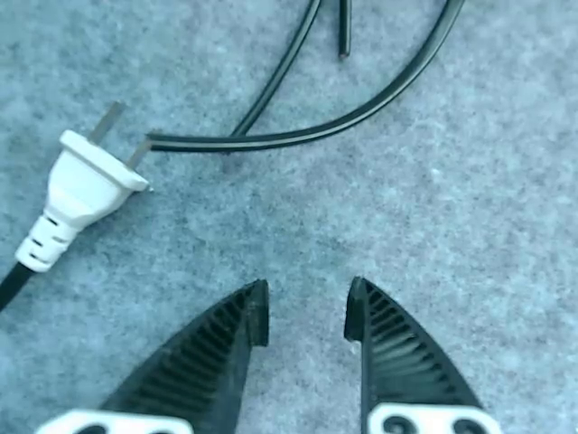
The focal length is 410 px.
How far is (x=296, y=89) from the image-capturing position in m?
0.128

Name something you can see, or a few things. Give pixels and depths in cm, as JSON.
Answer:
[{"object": "white two-prong plug", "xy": [87, 186], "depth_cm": 11.0}]

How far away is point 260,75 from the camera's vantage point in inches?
4.99

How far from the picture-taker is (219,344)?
0.315ft

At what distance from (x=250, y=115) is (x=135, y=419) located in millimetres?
84

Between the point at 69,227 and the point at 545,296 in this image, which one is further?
the point at 545,296

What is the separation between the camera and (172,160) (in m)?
0.123

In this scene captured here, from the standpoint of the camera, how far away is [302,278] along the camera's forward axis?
0.418 feet

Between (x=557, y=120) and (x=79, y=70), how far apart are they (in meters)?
0.154

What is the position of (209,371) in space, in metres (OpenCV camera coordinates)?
(-0.019, 0.033, 0.089)

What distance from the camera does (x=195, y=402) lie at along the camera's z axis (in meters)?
0.081

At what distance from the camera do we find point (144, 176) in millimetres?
122

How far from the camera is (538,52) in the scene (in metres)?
0.138

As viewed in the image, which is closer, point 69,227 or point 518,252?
point 69,227

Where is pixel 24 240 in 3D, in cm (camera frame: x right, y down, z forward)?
(-7.5, 0.6, 11.1)

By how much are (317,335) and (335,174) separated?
51 millimetres

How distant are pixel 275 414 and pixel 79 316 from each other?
65 millimetres
